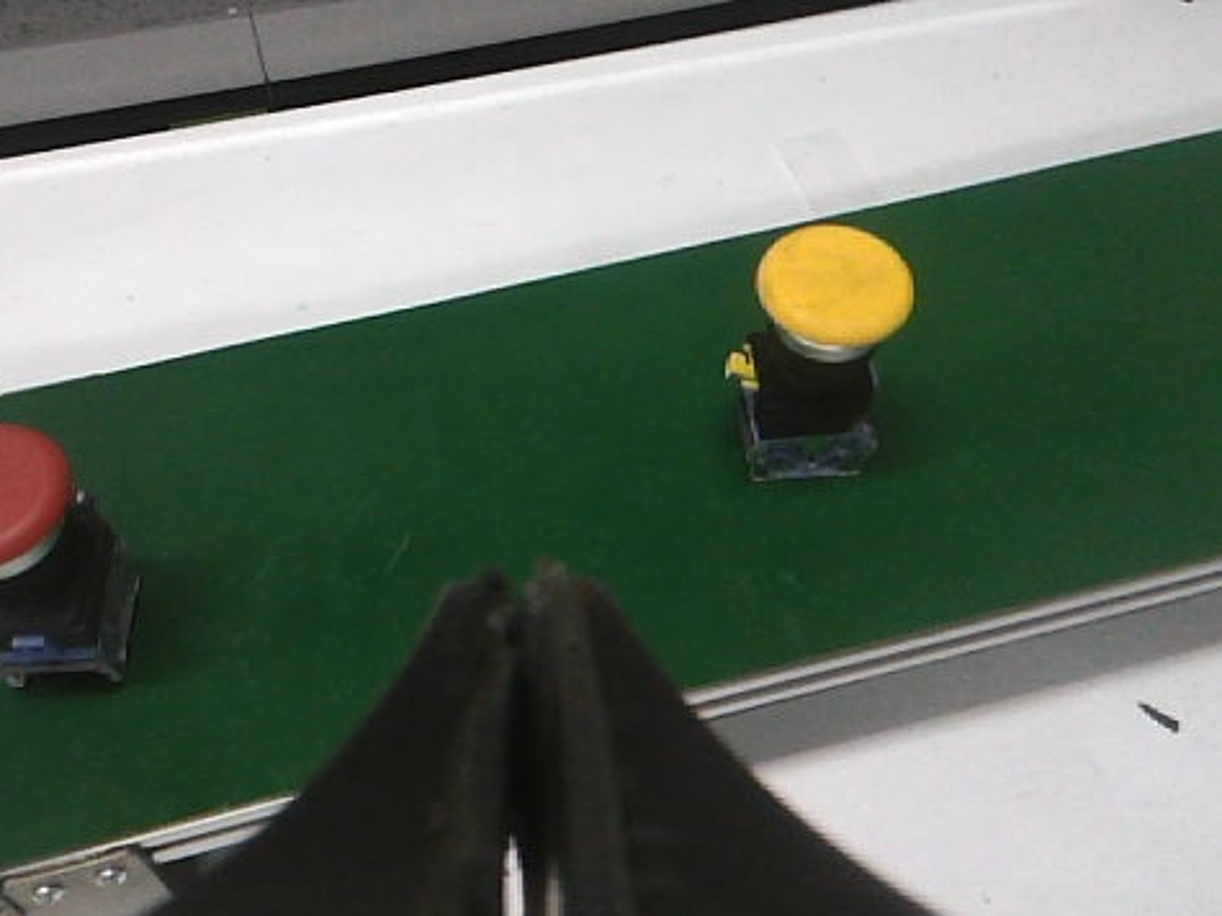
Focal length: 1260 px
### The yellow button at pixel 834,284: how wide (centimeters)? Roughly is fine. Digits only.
4

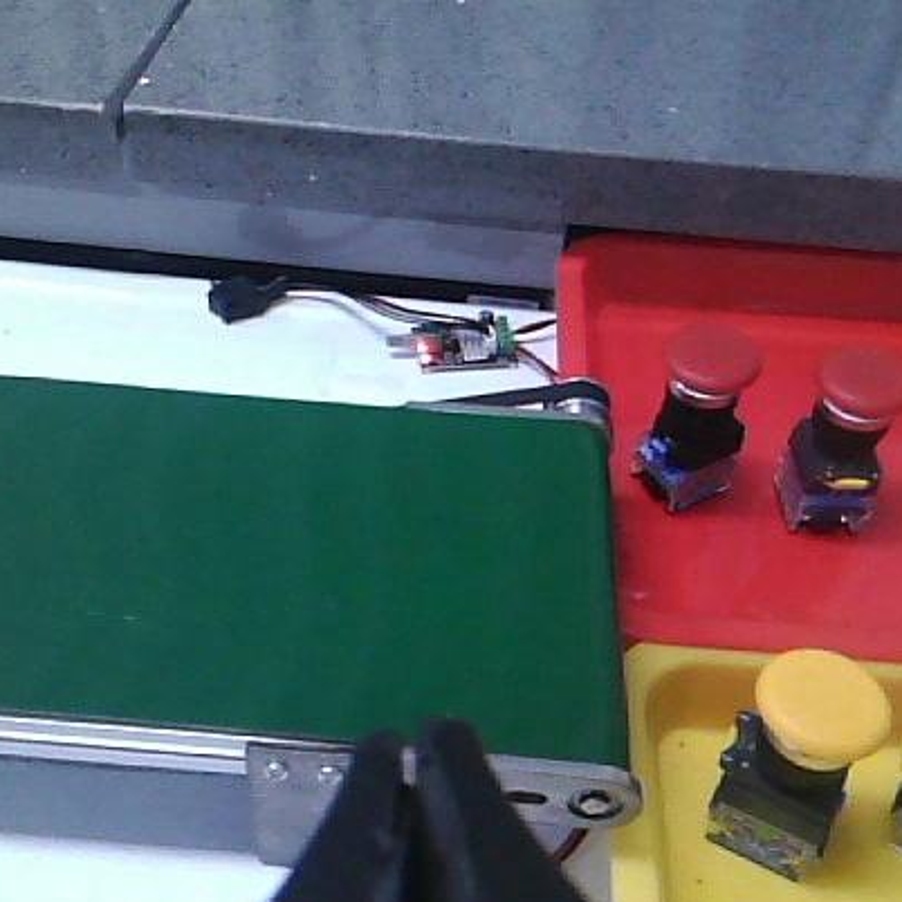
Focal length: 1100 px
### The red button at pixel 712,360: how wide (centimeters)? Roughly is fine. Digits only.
3

